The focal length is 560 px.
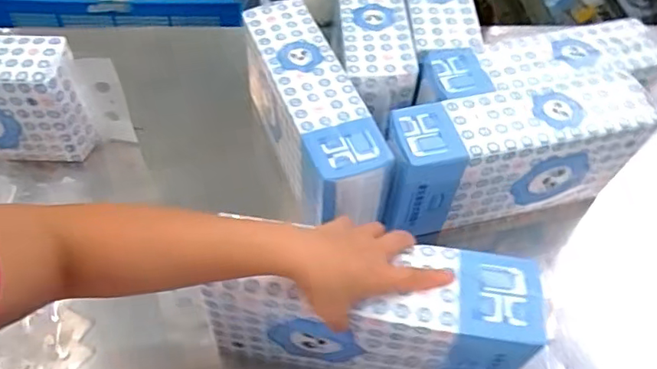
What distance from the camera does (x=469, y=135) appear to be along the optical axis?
64.0 cm

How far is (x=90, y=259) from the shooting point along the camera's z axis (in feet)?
1.366

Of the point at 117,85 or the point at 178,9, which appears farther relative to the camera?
the point at 178,9

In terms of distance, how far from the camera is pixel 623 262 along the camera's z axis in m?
0.741

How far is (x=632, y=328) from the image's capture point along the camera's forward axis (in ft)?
2.288

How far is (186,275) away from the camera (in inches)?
17.75

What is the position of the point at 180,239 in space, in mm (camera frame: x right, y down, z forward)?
(-119, 44, 437)

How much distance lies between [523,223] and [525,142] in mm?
190

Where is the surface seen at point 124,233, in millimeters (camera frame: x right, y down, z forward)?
(-158, 38, 422)

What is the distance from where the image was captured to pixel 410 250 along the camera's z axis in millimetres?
547

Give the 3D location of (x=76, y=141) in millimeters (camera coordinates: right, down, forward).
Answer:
(-354, -61, 764)

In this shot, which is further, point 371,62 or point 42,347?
point 371,62

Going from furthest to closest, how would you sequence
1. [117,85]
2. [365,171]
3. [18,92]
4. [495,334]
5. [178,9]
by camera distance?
[178,9] > [117,85] > [18,92] > [365,171] > [495,334]

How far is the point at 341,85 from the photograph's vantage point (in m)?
0.691

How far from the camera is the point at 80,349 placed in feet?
2.092

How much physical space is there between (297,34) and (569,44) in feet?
1.175

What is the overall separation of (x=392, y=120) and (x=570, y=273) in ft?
1.043

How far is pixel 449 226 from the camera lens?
0.735 m

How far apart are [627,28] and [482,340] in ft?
1.671

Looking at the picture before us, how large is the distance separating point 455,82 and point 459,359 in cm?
33.7

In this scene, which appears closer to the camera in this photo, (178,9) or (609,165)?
(609,165)

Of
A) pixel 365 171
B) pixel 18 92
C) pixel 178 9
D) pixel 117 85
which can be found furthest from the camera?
pixel 178 9

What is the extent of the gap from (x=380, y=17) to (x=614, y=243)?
1.433 feet
